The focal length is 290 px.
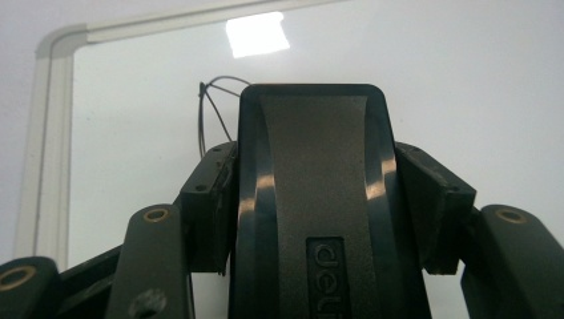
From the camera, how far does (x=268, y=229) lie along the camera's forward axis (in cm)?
7.2

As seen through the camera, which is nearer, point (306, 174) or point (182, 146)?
point (306, 174)

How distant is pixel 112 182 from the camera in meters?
0.13

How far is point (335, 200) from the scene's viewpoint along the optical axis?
0.07 metres

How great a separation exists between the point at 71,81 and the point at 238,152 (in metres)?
0.12

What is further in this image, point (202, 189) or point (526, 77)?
point (526, 77)

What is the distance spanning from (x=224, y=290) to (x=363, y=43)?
15.4 centimetres

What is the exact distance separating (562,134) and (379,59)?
0.10 meters

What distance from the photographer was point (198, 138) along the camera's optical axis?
0.456 feet

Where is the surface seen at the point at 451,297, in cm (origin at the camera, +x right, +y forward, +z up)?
(5.8, 9.8, -4.7)

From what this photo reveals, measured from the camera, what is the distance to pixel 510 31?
0.620 feet

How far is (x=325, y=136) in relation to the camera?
0.278 feet

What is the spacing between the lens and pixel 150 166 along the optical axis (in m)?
0.13

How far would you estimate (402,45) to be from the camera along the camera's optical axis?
0.17 metres

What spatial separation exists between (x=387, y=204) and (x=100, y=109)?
139 millimetres

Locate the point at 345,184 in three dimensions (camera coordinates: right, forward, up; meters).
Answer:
(0.017, 0.078, -0.007)

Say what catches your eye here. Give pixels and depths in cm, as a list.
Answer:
- black board eraser (313, 120): 8.7 cm

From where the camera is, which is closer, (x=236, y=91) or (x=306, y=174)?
(x=306, y=174)
